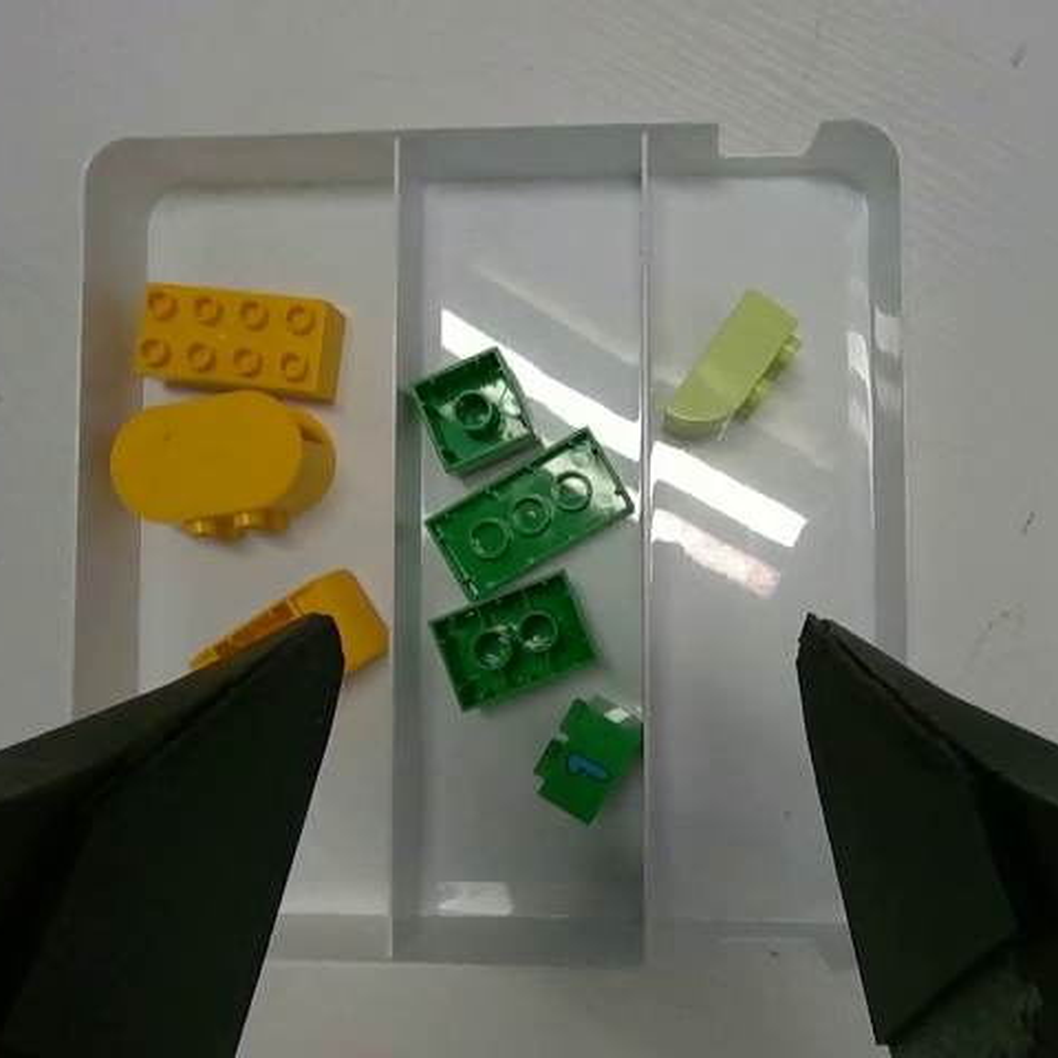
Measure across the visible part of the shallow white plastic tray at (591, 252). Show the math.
True size ≈ 27.8 cm
Opposite edges: (481, 130), (496, 961)
Size in pixels = sqrt((496 - 481)^2 + (961 - 130)^2) = 831 px
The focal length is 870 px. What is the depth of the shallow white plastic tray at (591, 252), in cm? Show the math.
Depth = focal length * true size / size in pixels = 870 * 27.8 / 831 = 29.1 cm
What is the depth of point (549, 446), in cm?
30.2
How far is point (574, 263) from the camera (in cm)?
30.3
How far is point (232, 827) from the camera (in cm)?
10.6
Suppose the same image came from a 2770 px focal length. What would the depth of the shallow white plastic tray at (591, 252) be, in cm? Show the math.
Depth = focal length * true size / size in pixels = 2770 * 27.8 / 831 = 92.7 cm
